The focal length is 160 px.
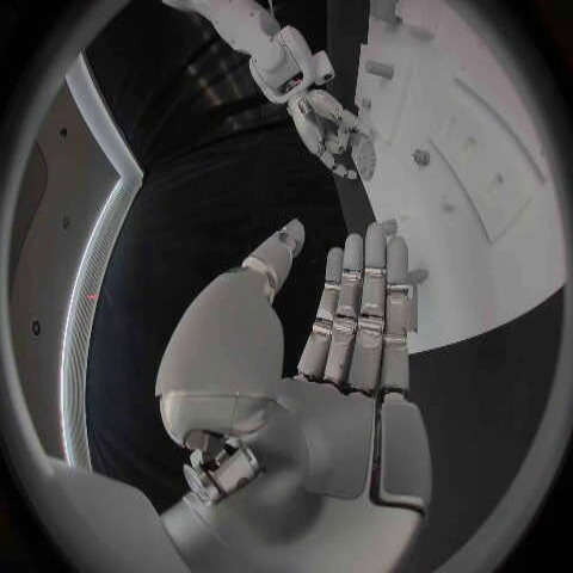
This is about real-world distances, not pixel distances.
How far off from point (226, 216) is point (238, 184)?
0.253 m

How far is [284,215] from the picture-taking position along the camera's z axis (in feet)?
2.806

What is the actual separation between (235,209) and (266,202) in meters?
0.185

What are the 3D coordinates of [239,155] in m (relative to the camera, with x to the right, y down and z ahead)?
(-0.414, -0.857, 1.137)

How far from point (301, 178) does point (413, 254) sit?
97.5cm

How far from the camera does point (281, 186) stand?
952 mm

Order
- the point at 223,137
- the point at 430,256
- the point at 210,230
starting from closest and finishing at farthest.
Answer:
the point at 430,256 < the point at 210,230 < the point at 223,137

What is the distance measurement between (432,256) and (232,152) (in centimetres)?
151.4

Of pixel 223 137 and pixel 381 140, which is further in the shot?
pixel 223 137

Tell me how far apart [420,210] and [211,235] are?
0.892 m

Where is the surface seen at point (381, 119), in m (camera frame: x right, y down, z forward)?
(0.147, -0.214, 0.185)

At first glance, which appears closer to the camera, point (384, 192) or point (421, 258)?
point (421, 258)

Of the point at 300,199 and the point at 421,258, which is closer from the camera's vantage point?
the point at 421,258

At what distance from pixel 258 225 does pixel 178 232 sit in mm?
513

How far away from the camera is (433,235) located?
140 mm

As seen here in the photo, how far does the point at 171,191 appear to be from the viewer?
1.015 metres

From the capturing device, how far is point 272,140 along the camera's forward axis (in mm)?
1231

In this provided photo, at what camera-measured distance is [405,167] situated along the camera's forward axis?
0.166m

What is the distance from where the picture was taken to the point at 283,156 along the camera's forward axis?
1.104m

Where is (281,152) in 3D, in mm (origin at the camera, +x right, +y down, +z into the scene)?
(-70, -858, 1135)

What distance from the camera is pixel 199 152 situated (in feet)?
4.014

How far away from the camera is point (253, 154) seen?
113.1 cm

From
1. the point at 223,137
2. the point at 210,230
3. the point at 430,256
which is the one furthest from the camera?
the point at 223,137
